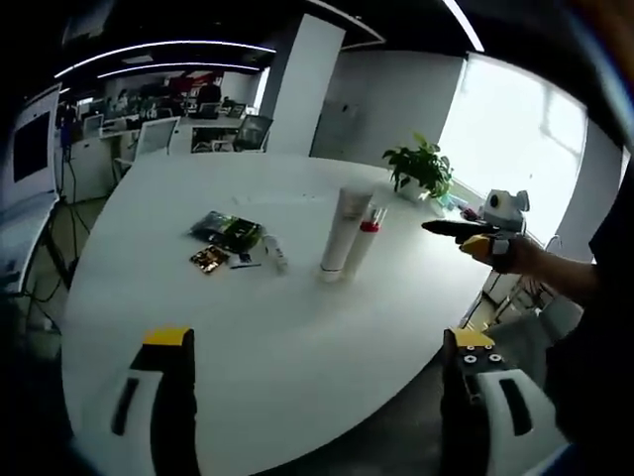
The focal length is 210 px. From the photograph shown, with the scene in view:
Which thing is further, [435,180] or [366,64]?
[366,64]

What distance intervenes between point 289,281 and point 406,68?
3347mm

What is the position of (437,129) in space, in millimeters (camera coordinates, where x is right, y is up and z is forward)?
(1462, 1368, 2074)

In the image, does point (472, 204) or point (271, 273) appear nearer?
point (271, 273)

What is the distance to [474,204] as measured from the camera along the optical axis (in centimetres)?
191.7

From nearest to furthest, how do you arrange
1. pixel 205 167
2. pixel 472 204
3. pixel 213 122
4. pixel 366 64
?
pixel 205 167 < pixel 472 204 < pixel 213 122 < pixel 366 64

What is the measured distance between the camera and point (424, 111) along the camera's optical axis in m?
2.137

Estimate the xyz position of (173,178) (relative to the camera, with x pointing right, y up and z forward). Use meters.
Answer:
(-0.533, 0.218, 0.596)

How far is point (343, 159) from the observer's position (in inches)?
134.23

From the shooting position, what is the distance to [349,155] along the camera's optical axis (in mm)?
3298

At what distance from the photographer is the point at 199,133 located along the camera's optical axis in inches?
78.95

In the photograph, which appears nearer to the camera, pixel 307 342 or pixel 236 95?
pixel 307 342

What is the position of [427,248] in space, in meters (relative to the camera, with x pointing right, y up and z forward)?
(0.354, -0.034, 0.634)

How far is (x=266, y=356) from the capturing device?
245 millimetres

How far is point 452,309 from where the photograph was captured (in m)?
0.408

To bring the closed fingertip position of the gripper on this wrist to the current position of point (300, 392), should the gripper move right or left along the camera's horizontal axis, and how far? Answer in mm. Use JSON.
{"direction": "left", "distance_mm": 24}

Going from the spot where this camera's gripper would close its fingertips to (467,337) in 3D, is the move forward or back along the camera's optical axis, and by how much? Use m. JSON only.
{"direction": "back", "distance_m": 0.040}

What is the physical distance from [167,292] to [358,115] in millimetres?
3561

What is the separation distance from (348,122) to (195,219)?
3403 mm

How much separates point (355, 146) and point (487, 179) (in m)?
2.126

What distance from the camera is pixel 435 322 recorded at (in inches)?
14.37

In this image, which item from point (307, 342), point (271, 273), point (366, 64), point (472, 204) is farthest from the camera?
point (366, 64)

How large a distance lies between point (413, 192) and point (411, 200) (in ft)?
0.158

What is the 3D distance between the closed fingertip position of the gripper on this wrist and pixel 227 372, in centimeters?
18.8

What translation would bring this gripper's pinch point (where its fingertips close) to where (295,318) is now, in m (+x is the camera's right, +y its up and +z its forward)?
(-0.038, -0.076, 0.187)

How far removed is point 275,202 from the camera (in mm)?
613

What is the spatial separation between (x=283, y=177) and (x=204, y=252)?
54.0cm
